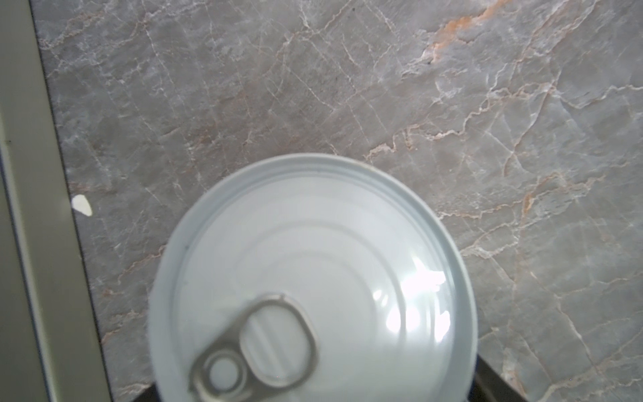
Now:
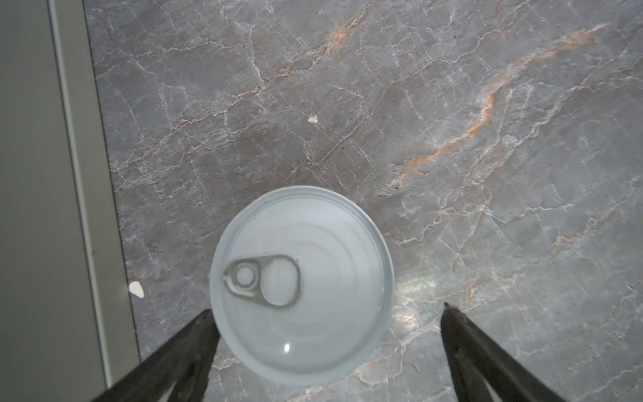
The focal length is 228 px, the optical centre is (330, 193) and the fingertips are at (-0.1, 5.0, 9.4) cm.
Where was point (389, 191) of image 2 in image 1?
[418, 67]
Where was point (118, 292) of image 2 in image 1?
[57, 209]
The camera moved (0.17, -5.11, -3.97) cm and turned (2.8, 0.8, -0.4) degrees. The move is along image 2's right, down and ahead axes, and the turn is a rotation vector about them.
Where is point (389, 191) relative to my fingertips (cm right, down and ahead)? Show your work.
In image 1: (418, 67)
Lens distortion: small
Without the rotation = (418, 67) rotated by (-2.8, -0.8, 0.4) degrees = (413, 82)
Shift in y = 82 − 191 = -109 px
Pixels from centre = 82 − 193 = -111 px
Depth = (focal length × move down − pixels from centre × move ahead) / shift = (228 × (-5.11) − (-111) × (-3.97)) / (-109) = (-1165.08 − 440.67) / (-109) = -1605.75 / (-109) = 14.7 cm
Right of the camera = (x − centre x) × depth / focal length = (389 − 330) × 14.7 / 228 = 3.8 cm
Down from the camera = (y − centre y) × depth / focal length = (191 − 193) × 14.7 / 228 = -0.1 cm
Offset = (right, down, depth) − fingertips = (3.8, -0.1, 14.7) − (-0.1, 5.0, 9.4) = (3.9, -5.1, 5.3) cm
Between the fingers? no
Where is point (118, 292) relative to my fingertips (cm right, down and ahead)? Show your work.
In image 1: (57, 209)
Lens distortion: small
Without the rotation = (57, 209) rotated by (-2.8, -0.8, 0.4) degrees = (48, 219)
Shift in y = 219 − 292 = -73 px
Pixels from centre = 219 − 193 = 26 px
Depth = (focal length × move down − pixels from centre × move ahead) / shift = (228 × (-5.11) − 26 × (-3.97)) / (-73) = (-1165.08 − (-103.22)) / (-73) = -1061.86 / (-73) = 14.5 cm
Right of the camera ≈ -13.6 cm
Down from the camera ≈ 5.9 cm
Offset = (right, down, depth) − fingertips = (-13.6, 5.9, 14.5) − (-0.1, 5.0, 9.4) = (-13.5, 0.9, 5.1) cm
Between the fingers? no
